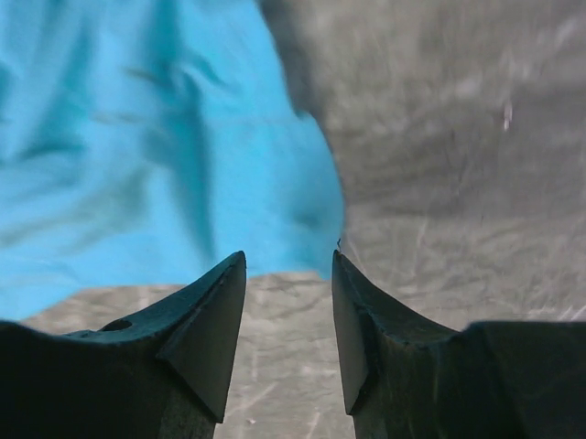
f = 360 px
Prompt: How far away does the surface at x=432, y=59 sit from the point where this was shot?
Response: ~136 mm

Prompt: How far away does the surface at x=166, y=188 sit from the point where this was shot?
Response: ~182 mm

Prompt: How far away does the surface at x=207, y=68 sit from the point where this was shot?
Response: ~150 mm

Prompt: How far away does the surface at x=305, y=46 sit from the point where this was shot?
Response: ~141 mm

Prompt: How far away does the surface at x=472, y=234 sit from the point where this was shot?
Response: ~169 mm

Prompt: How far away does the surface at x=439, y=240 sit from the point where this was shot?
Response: ~172 mm

